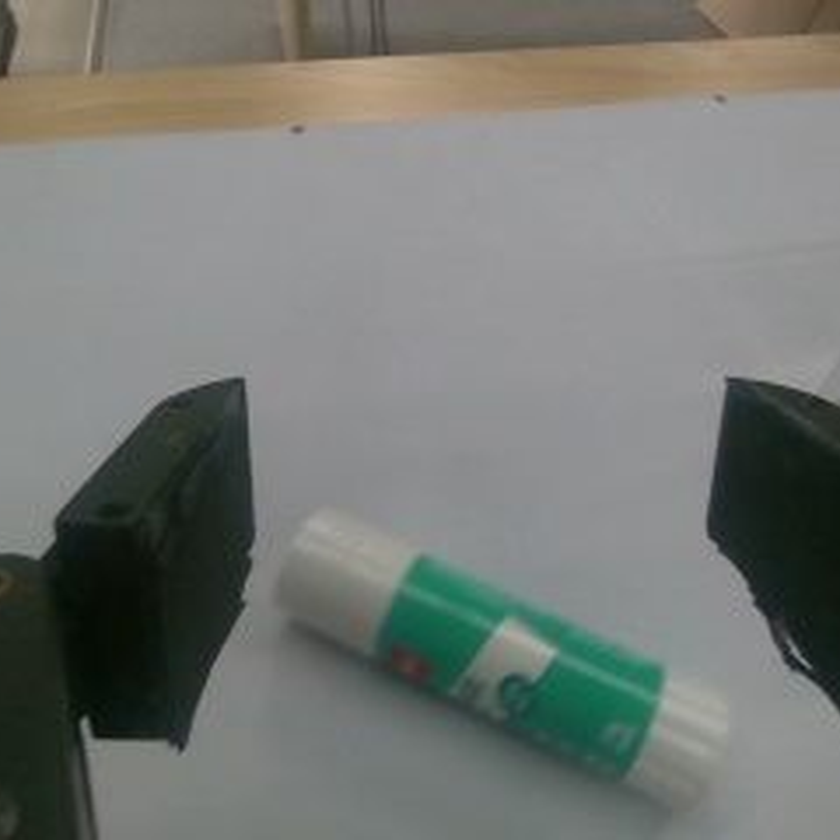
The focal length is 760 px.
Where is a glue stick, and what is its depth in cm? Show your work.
Location: (582, 694)
Opposite edges: (289, 558), (719, 762)
Apparent size = √((719 - 289)² + (762 - 558)²) = 476 px
Real size ≈ 9.5 cm
Depth = focal length × real size / apparent size = 760 × 9.5 / 476 = 15.2 cm
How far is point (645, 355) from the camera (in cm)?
24.6
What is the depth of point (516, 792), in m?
0.160
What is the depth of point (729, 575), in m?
0.196
